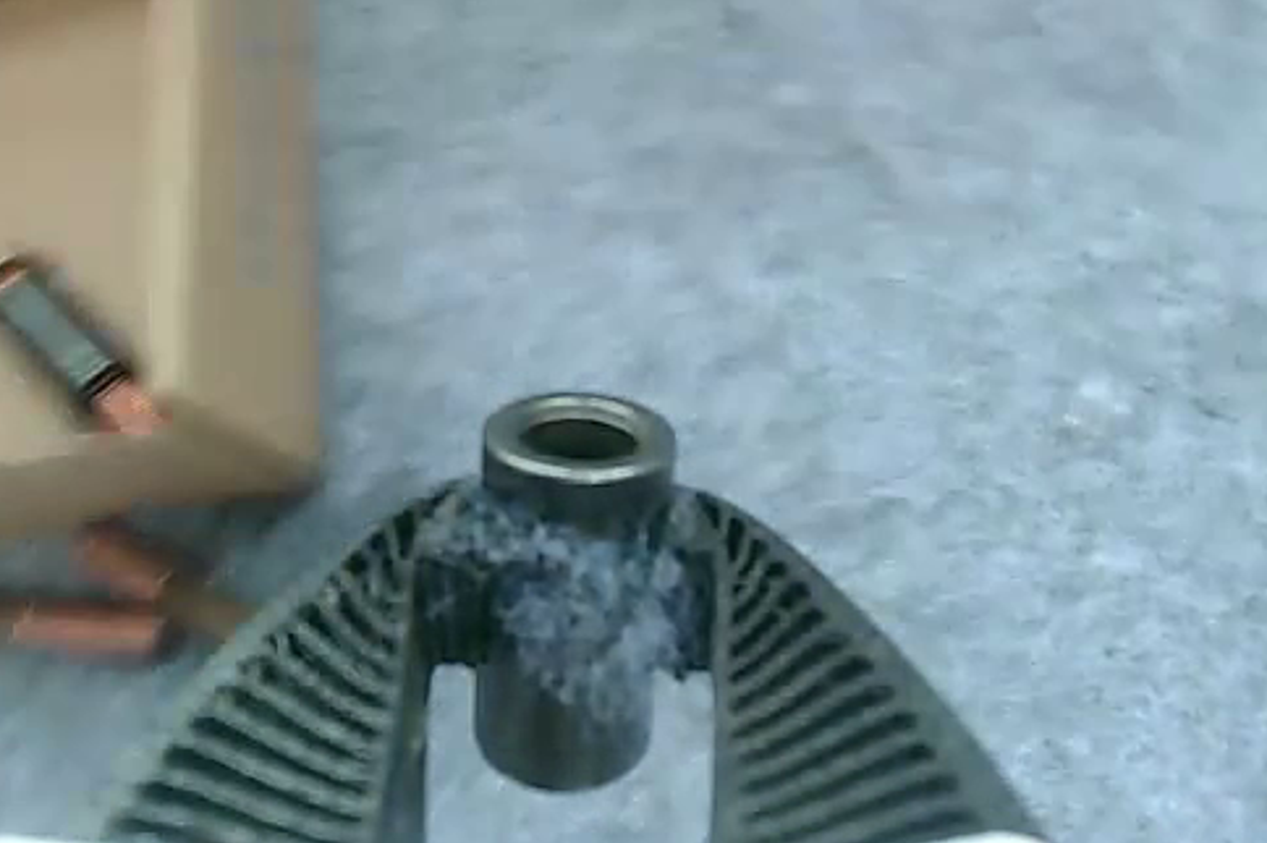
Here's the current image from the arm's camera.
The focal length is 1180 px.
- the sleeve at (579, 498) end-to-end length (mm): 37
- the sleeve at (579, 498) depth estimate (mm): 105
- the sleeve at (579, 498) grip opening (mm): 19
